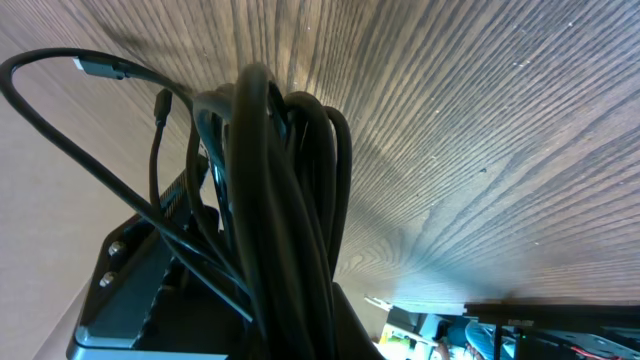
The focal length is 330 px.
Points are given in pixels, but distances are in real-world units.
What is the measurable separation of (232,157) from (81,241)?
847 millimetres

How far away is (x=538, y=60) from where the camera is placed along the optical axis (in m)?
0.116

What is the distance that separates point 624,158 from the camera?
14.1 cm

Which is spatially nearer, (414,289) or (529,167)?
(529,167)

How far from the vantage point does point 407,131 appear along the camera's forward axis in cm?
18.2

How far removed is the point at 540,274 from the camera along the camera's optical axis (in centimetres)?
29.5

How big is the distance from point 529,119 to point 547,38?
0.138 ft

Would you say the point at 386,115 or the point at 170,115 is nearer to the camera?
the point at 386,115

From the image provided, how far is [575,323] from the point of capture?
0.332 m

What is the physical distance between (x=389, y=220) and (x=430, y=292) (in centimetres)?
30.7

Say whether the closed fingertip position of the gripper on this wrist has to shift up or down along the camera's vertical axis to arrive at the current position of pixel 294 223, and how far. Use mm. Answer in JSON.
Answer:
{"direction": "up", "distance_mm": 25}

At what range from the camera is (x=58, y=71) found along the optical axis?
0.297 meters

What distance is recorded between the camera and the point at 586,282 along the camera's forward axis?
27.2cm

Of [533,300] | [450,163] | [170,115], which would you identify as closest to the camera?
[450,163]

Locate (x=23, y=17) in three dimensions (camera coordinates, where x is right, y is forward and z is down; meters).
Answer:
(-0.210, 0.230, -0.115)

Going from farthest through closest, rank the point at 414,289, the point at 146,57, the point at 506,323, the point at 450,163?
1. the point at 414,289
2. the point at 506,323
3. the point at 146,57
4. the point at 450,163

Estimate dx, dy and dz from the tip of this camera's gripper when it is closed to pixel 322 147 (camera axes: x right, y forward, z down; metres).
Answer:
(0.002, 0.005, -0.044)

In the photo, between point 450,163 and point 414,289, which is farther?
point 414,289

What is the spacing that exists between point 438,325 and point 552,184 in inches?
153.96

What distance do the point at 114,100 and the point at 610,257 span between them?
16.72 inches

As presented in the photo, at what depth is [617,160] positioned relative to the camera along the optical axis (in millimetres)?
144

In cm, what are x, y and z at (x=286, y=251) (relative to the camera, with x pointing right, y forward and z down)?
(-0.6, 6.8, 1.5)

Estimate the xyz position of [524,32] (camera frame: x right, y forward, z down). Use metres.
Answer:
(0.071, 0.110, -0.050)

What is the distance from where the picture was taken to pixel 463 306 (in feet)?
1.834

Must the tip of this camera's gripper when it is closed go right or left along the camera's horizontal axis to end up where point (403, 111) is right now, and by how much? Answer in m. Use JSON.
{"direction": "right", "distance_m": 0.045}

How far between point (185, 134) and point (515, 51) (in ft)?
0.943

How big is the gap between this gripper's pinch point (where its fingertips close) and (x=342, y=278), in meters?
0.735
